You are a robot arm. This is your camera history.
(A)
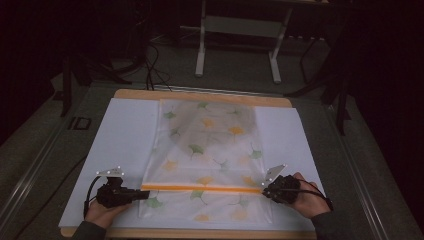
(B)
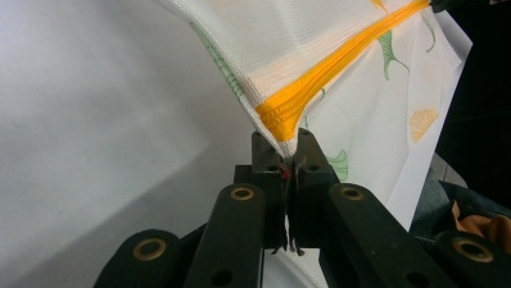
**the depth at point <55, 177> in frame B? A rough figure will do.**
4 inches.

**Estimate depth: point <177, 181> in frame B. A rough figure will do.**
5 inches.

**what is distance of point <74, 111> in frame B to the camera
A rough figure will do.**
4 inches.

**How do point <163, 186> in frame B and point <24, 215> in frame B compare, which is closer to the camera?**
Point <24, 215> in frame B.

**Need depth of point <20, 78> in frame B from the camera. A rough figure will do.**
4 inches.

